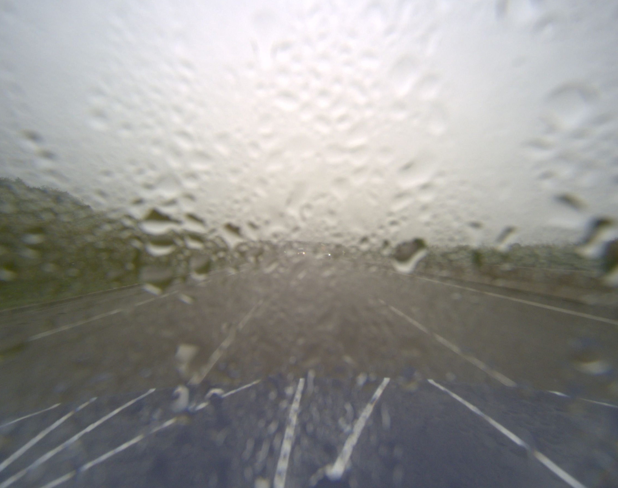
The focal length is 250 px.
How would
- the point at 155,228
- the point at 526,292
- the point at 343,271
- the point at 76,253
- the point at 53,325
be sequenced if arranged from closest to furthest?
the point at 53,325, the point at 526,292, the point at 76,253, the point at 343,271, the point at 155,228

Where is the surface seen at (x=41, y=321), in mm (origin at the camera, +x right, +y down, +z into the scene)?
(-7055, 2049, 6312)

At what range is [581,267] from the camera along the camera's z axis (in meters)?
7.36

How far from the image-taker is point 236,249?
52.5 m

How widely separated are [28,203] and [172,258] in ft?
46.1

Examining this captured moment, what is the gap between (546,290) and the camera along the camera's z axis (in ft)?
24.7

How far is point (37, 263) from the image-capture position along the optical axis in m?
11.9

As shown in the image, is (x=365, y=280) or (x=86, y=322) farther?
(x=365, y=280)

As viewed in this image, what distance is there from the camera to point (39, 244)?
13740mm

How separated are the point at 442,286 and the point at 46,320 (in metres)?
13.3

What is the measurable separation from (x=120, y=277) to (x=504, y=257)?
2024 centimetres

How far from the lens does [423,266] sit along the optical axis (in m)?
15.2

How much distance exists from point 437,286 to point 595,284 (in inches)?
189

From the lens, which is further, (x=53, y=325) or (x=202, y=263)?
(x=202, y=263)

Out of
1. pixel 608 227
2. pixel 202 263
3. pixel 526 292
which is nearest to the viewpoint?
pixel 608 227

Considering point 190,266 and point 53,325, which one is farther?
point 190,266

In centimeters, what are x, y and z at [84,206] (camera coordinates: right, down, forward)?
(-3100, -513, 3386)

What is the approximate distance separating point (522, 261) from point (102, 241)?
936 inches

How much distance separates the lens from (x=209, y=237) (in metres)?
63.6

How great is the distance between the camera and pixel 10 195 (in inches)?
877

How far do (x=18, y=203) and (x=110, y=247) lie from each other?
13.7 meters

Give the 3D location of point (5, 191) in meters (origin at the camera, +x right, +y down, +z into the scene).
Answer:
(-31.47, -5.36, 25.25)

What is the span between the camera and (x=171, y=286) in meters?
12.8
